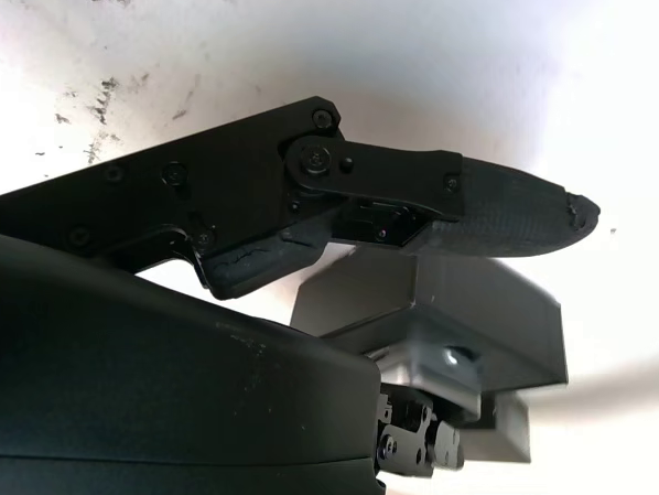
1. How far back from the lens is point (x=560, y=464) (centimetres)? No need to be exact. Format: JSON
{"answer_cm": 41}
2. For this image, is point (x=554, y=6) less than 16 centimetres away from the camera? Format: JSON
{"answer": true}
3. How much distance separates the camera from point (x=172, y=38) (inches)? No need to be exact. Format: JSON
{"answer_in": 5}
